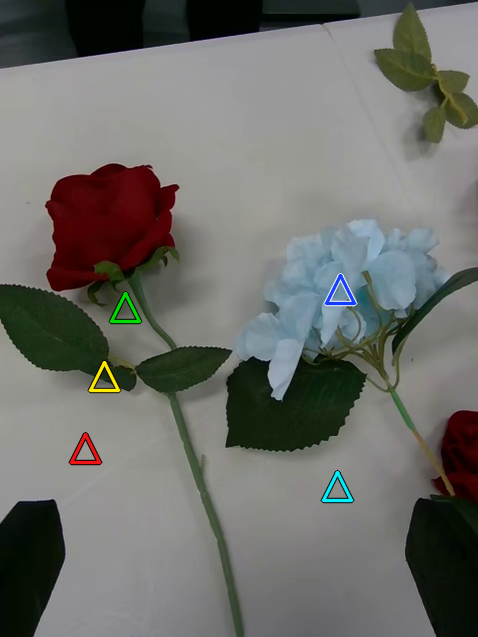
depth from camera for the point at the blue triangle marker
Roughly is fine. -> 227 mm.
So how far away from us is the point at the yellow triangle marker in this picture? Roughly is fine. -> 247 mm.
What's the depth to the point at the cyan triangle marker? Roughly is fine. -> 286 mm.
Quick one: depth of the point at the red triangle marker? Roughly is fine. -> 252 mm.
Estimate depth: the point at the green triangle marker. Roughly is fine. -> 275 mm.
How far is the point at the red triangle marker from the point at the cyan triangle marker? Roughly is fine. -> 180 mm.
